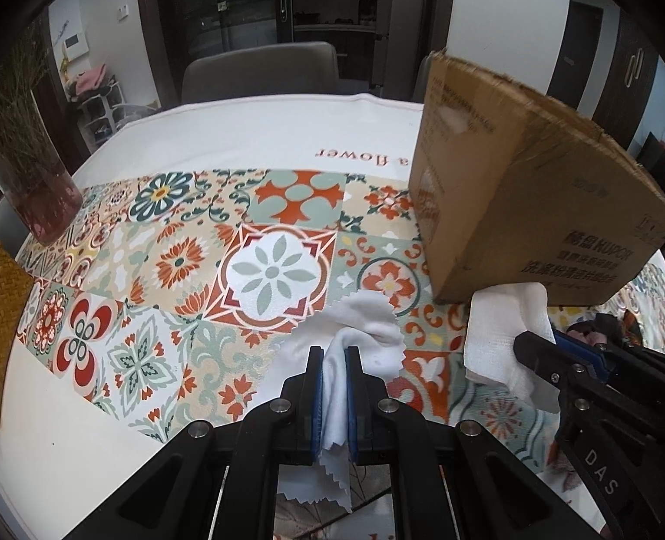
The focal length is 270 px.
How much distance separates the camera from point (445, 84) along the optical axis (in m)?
0.141

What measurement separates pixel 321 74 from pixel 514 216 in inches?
21.07

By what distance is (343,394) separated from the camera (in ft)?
0.306

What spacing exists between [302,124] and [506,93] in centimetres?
34.7

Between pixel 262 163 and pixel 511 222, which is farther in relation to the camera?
pixel 262 163

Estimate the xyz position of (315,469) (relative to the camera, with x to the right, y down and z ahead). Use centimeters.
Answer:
(-0.7, 8.0, 8.5)

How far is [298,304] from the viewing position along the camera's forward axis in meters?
0.194

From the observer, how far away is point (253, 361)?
0.551ft

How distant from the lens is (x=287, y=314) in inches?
7.43

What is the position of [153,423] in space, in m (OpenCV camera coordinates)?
(-0.129, 0.107, 0.135)

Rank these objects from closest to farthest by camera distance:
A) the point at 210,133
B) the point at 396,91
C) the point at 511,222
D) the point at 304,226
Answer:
the point at 511,222 < the point at 304,226 < the point at 210,133 < the point at 396,91

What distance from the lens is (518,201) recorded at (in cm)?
10.4

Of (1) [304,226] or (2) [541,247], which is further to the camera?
(1) [304,226]

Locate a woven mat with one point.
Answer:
[2,321]

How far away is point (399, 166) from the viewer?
0.988ft

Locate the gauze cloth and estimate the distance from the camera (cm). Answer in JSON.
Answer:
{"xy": [506, 334], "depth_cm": 13.5}

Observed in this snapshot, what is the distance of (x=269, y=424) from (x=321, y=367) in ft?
0.132

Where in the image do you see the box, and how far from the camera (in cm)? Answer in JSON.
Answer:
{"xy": [510, 187], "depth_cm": 10.0}

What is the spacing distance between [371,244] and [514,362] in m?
0.148

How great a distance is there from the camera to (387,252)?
22.3cm
